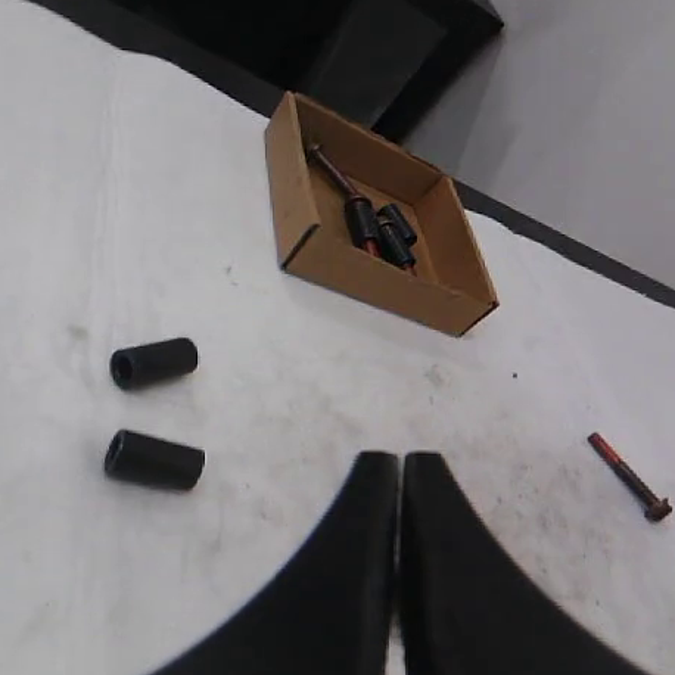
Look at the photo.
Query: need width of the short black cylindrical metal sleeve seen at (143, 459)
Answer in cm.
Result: Roughly 1.8 centimeters
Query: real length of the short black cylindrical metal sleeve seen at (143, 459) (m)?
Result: Roughly 0.035 meters
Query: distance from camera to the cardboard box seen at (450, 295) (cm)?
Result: Roughly 47.0 centimeters
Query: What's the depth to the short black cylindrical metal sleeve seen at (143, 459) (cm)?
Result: Roughly 27.3 centimeters
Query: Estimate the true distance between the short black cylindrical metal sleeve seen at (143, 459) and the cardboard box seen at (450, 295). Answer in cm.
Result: Roughly 24.4 centimeters
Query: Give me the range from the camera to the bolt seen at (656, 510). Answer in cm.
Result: Roughly 50.5 centimeters
